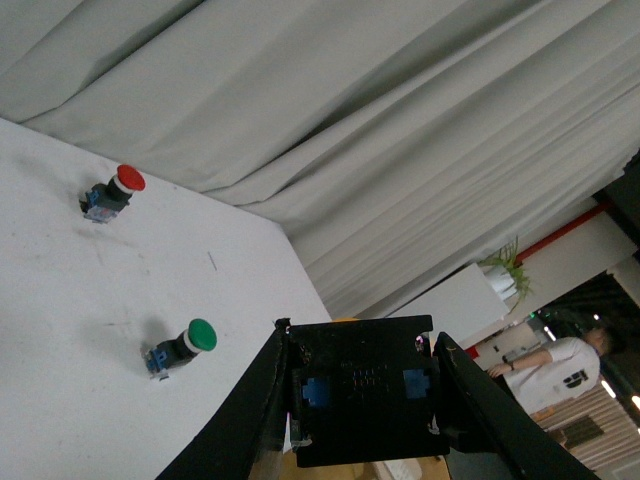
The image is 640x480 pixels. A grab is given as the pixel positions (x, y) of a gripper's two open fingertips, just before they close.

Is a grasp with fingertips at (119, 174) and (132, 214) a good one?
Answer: Yes

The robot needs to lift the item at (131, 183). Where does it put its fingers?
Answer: [[96, 172], [134, 208]]

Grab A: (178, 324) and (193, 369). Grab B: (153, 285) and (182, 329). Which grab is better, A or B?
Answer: A

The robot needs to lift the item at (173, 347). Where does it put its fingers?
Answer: [[169, 324], [199, 369]]

